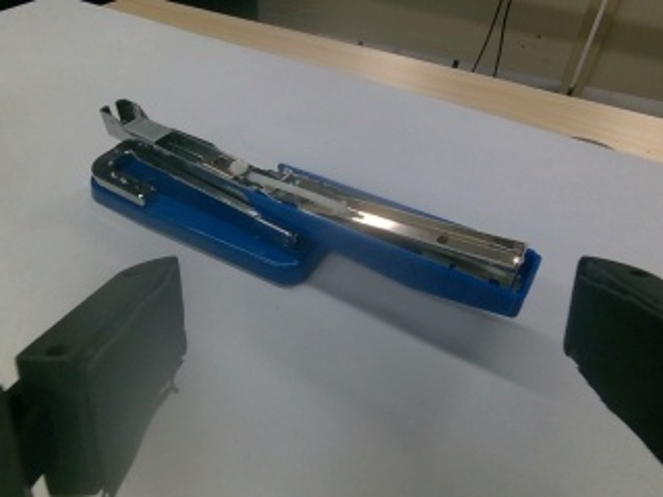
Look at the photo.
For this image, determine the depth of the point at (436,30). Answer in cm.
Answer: The point at (436,30) is at a depth of 131 centimetres.
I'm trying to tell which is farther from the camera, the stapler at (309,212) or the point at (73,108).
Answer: Between the stapler at (309,212) and the point at (73,108), the object deeper in the scene is the point at (73,108).
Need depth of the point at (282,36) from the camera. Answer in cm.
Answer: Judging by eye, the point at (282,36) is 45 centimetres from the camera.
